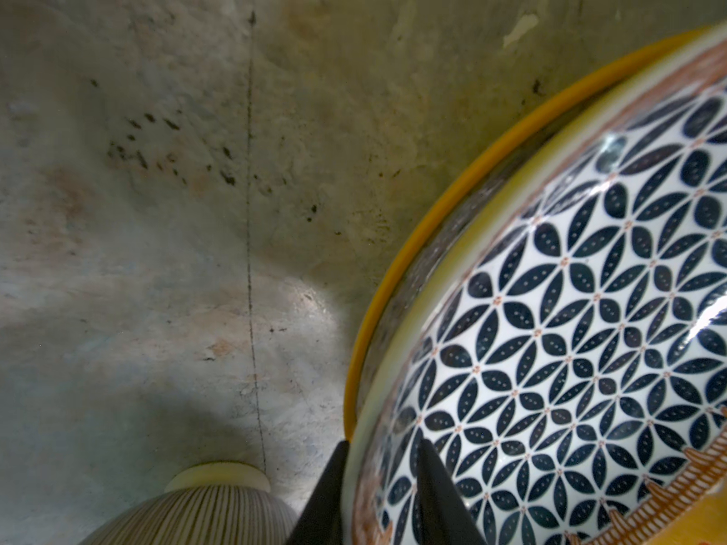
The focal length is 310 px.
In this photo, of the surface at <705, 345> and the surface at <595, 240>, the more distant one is the surface at <705, 345>.
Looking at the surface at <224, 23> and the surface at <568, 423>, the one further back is the surface at <568, 423>.
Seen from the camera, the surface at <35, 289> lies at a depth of 10.3 cm.
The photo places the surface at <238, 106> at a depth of 8.8 cm.
